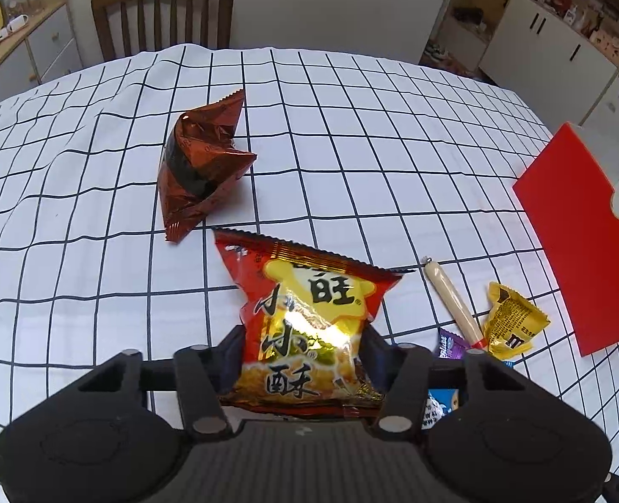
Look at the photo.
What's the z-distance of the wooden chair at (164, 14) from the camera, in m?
It's about 0.682m away.
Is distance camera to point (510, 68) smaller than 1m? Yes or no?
No
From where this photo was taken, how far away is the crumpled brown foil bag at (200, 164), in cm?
About 17.9cm from the camera.
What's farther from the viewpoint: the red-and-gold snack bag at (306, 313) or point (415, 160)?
Point (415, 160) is more distant.
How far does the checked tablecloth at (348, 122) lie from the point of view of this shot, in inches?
11.8in or so.
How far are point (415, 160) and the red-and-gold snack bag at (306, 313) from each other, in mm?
~225mm
